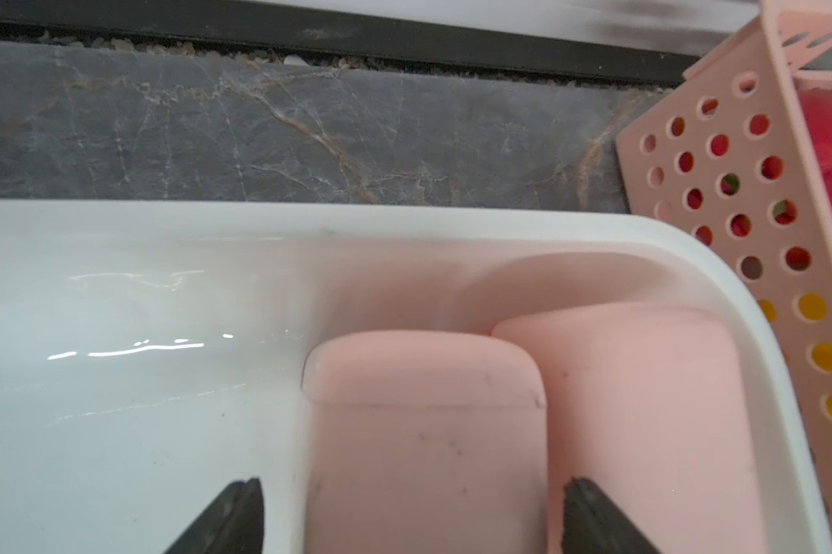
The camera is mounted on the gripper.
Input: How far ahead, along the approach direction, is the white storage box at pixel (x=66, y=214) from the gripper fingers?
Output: Still 0.019 m.
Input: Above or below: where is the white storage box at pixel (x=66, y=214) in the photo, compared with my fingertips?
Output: In the photo, the white storage box at pixel (x=66, y=214) is above the fingertips.
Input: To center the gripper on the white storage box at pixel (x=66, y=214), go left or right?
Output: left
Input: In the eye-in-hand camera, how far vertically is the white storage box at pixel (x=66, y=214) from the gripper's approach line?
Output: I'd say 0.055 m up.
